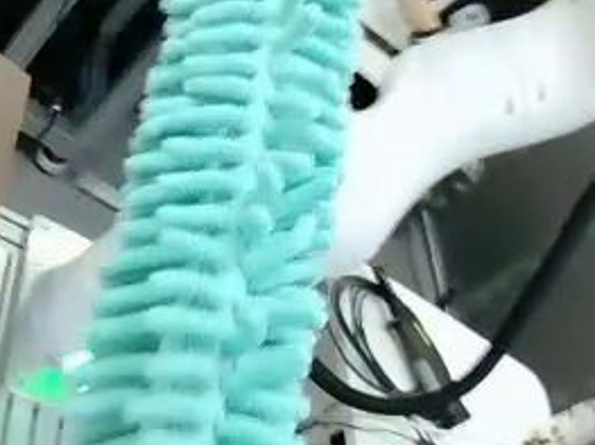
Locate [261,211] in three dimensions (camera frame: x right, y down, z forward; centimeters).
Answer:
(-1.1, -0.4, 25.3)

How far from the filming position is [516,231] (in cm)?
307.0

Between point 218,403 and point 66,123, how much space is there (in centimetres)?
191.3

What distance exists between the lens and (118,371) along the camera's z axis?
217mm

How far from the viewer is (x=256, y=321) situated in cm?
23.4

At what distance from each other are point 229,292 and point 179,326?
19mm

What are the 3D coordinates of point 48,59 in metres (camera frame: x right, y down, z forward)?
(-0.618, -0.421, 1.985)

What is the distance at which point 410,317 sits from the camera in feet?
3.798

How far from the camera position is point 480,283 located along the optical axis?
3109 mm

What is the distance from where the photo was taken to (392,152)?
613 mm

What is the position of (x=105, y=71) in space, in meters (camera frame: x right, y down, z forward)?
(-0.484, -0.394, 2.044)

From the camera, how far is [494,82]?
0.610 m

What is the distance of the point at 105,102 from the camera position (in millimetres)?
1963

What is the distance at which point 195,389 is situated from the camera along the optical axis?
8.38 inches
